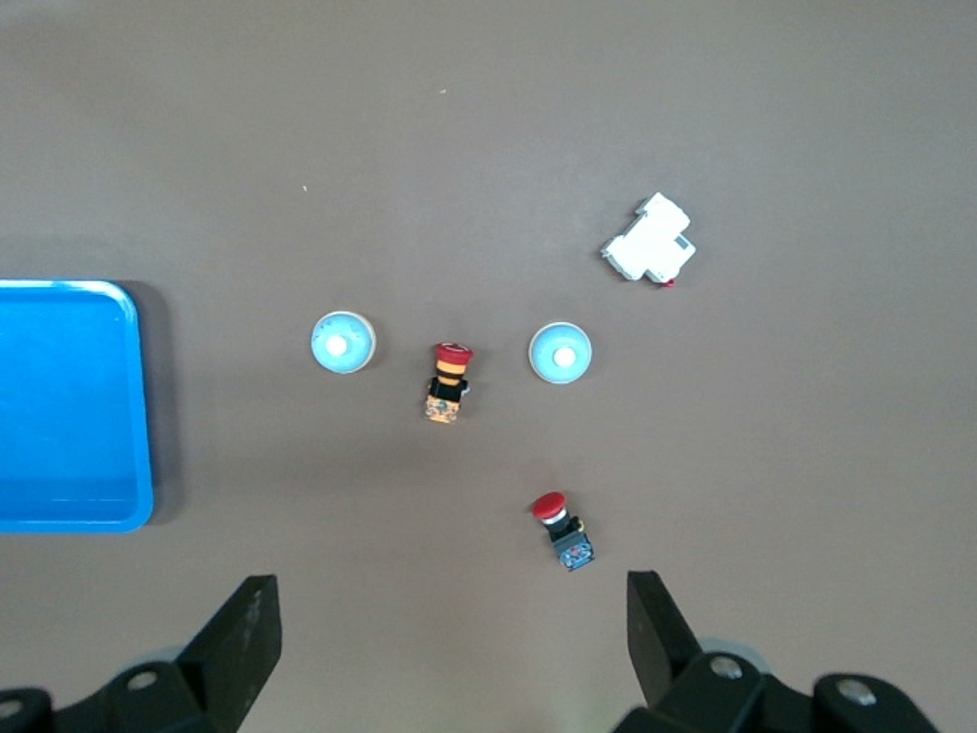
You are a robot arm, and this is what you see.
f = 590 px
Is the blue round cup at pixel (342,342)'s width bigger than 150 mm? no
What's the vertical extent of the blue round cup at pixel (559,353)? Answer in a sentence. In this pose, the height of the blue round cup at pixel (559,353) is 39 mm.
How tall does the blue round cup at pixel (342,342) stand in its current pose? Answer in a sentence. In this pose, the height of the blue round cup at pixel (342,342) is 41 mm.
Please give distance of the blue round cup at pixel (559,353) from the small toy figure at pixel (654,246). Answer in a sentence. The blue round cup at pixel (559,353) and the small toy figure at pixel (654,246) are 137 mm apart.
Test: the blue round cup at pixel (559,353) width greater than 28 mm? yes
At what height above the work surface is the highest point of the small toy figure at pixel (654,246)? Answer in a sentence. The top of the small toy figure at pixel (654,246) is 34 mm above the work surface.
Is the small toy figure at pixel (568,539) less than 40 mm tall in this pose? yes
